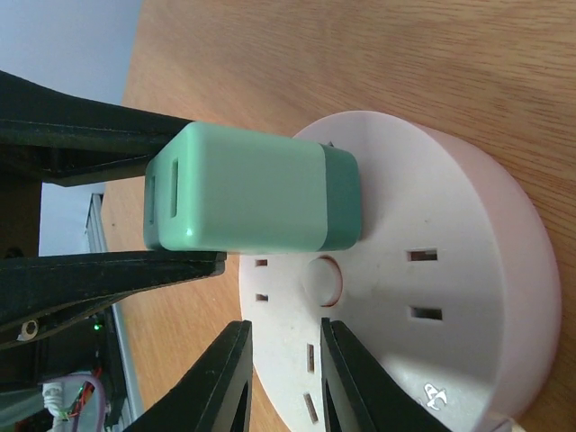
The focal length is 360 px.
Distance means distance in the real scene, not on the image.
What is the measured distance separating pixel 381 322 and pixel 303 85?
12.0cm

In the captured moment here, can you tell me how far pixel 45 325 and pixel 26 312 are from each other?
0.04 metres

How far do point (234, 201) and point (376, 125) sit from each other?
45 mm

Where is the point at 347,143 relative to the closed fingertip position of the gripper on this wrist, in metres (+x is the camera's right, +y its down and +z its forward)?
(0.017, -0.053, 0.004)

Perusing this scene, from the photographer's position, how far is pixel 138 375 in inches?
13.68

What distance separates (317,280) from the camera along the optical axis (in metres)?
0.10

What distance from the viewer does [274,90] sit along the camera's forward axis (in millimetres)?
188

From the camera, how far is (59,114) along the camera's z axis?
3.08 inches

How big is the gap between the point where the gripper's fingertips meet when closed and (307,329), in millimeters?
14

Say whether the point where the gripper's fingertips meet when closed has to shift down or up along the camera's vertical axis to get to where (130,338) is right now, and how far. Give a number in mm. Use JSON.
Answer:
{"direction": "down", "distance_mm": 102}

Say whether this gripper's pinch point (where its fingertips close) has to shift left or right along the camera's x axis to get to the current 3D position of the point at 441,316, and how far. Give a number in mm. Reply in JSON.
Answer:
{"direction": "right", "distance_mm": 33}

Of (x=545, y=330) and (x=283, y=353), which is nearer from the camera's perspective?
(x=545, y=330)

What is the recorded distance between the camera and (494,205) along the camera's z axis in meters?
0.07

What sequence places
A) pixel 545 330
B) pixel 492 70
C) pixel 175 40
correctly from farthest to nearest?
pixel 175 40 > pixel 492 70 > pixel 545 330

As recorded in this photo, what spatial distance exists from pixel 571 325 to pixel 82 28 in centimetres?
63.8

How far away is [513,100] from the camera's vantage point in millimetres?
93

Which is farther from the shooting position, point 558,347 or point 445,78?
point 445,78

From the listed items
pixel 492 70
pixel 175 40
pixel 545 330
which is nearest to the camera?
pixel 545 330

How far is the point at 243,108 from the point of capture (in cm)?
21.4

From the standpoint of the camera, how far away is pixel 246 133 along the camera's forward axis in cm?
7.4

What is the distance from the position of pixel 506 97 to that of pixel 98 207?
65.8 centimetres

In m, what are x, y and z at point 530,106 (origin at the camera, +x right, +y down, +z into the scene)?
(0.063, -0.027, 0.090)

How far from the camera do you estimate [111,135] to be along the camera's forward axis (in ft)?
0.27

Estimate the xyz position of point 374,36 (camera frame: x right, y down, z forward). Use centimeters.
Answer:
(3.4, -6.7, 13.4)

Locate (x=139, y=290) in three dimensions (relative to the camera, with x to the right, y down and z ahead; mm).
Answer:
(-33, 17, 79)

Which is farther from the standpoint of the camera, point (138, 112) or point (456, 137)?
point (456, 137)

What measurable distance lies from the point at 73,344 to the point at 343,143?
16.75 inches
